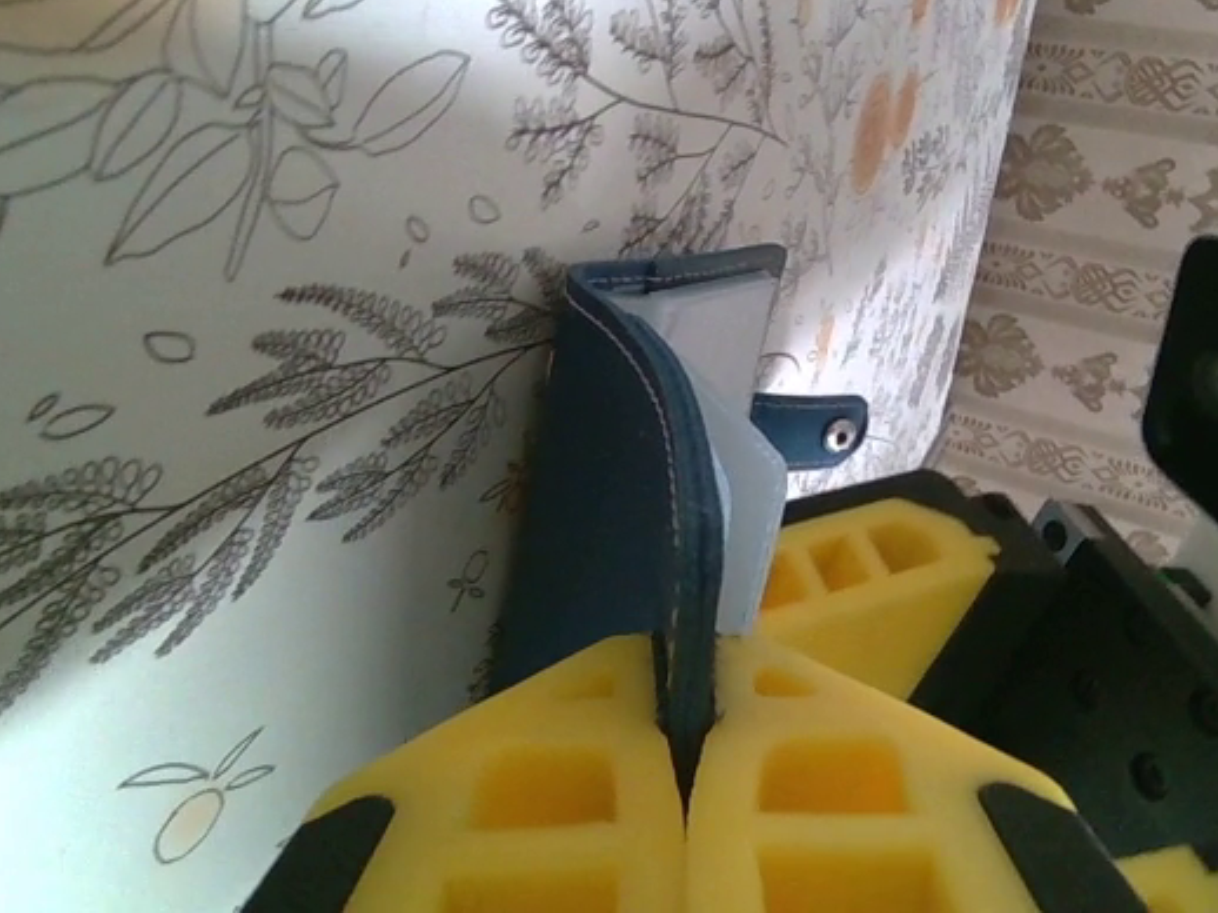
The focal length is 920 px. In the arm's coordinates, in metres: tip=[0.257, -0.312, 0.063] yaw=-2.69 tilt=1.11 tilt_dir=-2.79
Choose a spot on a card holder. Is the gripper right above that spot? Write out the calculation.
Card holder: pixel (624, 464)
Going straight down, the gripper lands at: (326, 543)
Offset right in the image: about 0.028 m
Offset up in the image: about 0.002 m
Image right, in the arm's axes = (cos(yaw), sin(yaw)) = (cos(-2.69), sin(-2.69)) = (-0.900, -0.436)
Image up, in the arm's axes = (-sin(yaw), cos(yaw)) = (0.436, -0.900)
Move = offset right * image right + offset up * image up = 0.028 * (-0.900, -0.436) + 0.002 * (0.436, -0.900) = (-0.024, -0.014) m
Target = tip + move = (0.257, -0.312) + (-0.024, -0.014) = (0.233, -0.326) m
Length of the move = sqrt((-0.024)^2 + (-0.014)^2) = 0.028 m
Lined up (within 0.02 m)? 0.028 >= 0.02, so no
